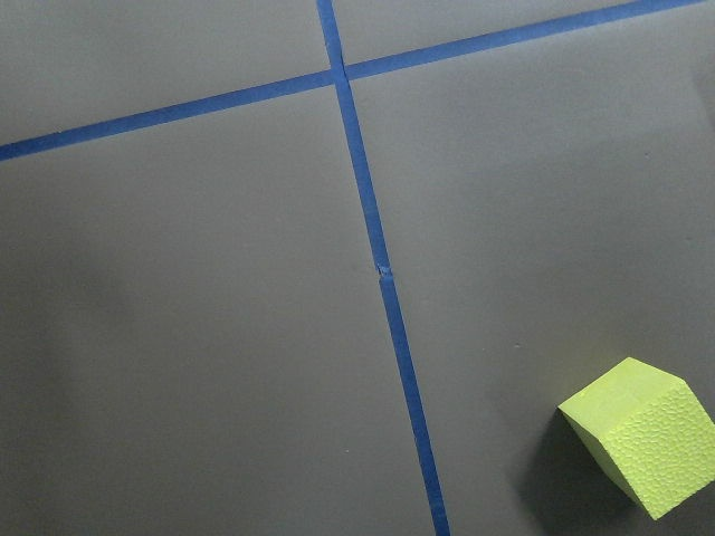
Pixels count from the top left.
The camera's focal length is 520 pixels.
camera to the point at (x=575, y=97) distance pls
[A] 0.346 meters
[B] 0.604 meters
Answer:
A
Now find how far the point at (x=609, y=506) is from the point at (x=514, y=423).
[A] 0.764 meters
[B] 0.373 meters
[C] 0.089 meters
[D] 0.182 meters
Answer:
C
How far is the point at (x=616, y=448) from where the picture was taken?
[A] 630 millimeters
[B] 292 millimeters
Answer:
B
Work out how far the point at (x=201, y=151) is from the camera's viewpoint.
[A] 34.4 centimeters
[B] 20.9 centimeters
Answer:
A
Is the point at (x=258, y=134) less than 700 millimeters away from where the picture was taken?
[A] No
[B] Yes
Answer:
B
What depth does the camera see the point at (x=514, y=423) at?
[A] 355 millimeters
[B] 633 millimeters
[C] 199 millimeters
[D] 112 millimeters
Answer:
A
